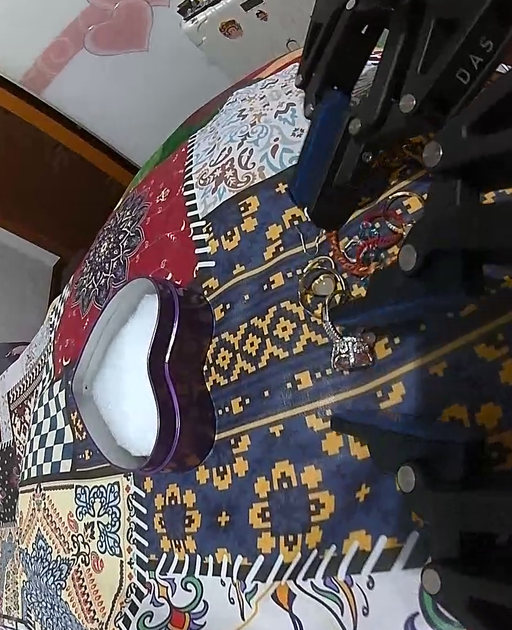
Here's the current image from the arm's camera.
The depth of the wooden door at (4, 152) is 122.9 cm.
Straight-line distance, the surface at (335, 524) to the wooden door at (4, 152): 191.5 cm.
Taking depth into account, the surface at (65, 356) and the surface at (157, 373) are 16.7 cm apart.
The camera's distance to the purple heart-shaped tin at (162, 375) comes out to 15.0 cm.
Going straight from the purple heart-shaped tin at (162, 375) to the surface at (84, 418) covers 7.3 cm.
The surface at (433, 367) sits 10.7 cm from the camera.
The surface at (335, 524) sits 10.1 cm from the camera.
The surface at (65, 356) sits 26.5 cm from the camera.
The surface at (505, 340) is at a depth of 9.0 cm.
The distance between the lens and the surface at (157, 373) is 14.9 cm.
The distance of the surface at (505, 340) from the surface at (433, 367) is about 2.8 cm.
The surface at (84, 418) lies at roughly 18.0 cm from the camera.
